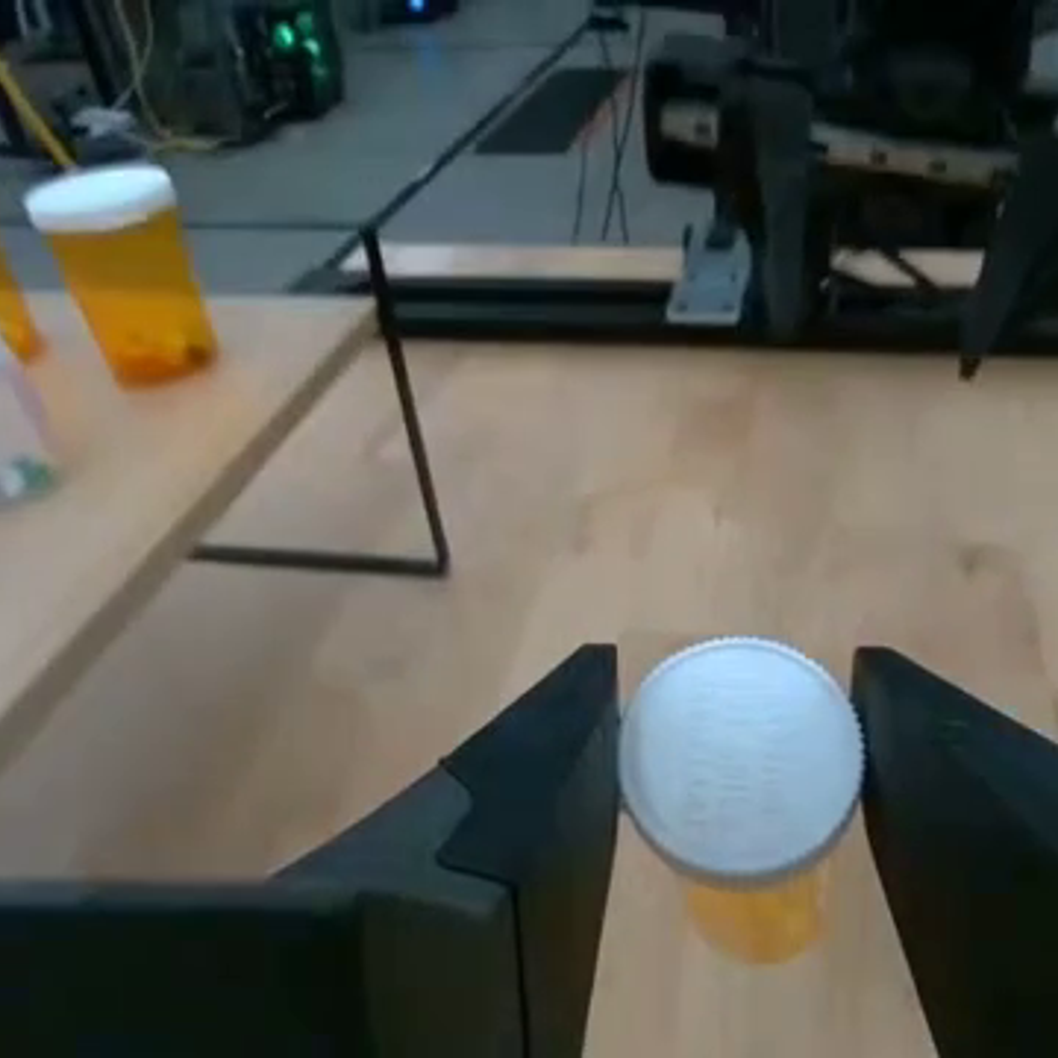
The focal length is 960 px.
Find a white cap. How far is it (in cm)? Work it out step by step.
Location: (742, 736)
Endpoints: (742, 639), (742, 886)
Size in pixels = 886 − 639 = 247 px
True size ≈ 2.6 cm
Depth = focal length × true size / size in pixels = 960 × 2.6 / 247 = 10.1 cm
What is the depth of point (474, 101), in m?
4.40
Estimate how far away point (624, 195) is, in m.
3.38
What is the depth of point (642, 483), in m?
0.54
